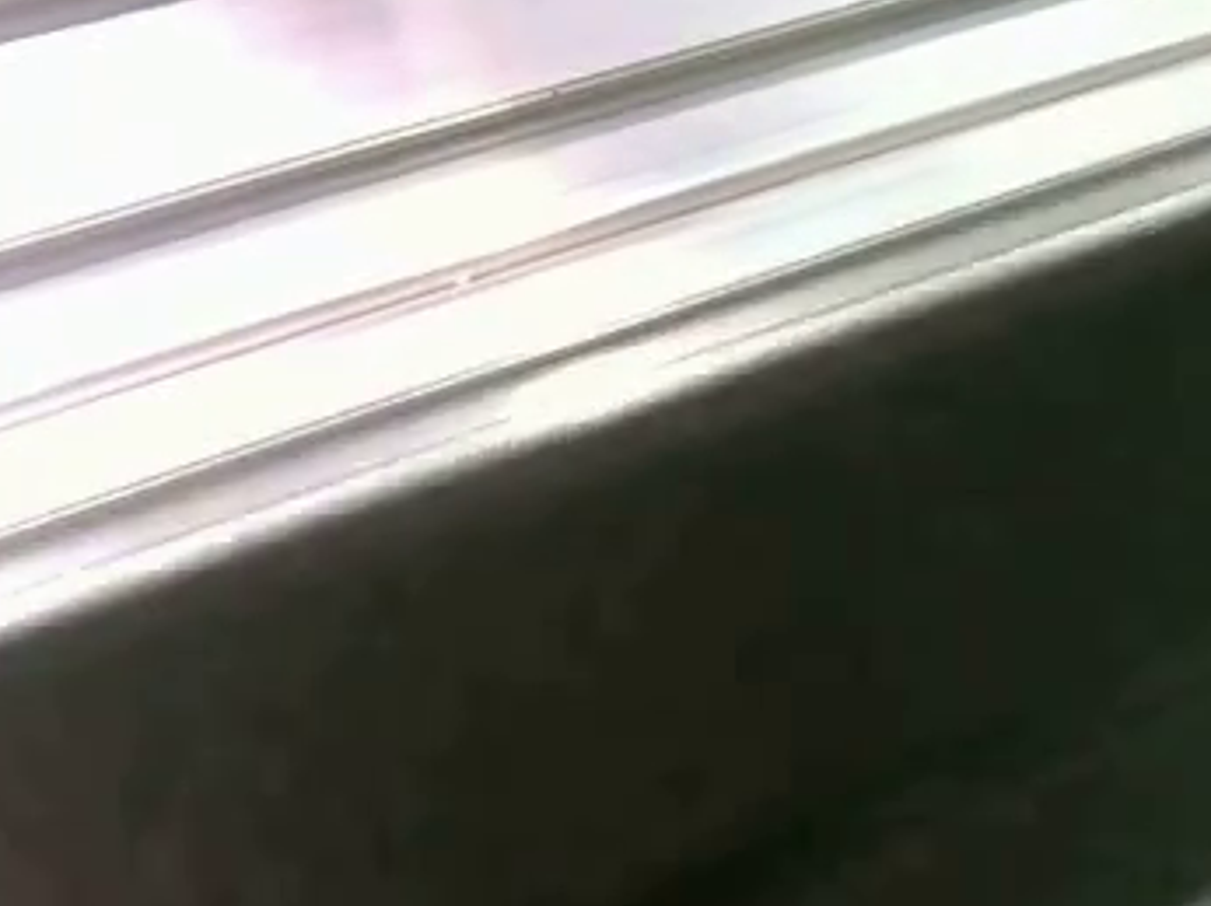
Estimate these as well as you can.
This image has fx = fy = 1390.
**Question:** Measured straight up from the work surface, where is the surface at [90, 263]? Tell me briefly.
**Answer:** The surface at [90, 263] is 0.0 cm above the work surface.

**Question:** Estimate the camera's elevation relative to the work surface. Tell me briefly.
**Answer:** The lens's height over the work surface is 20.2 cm.

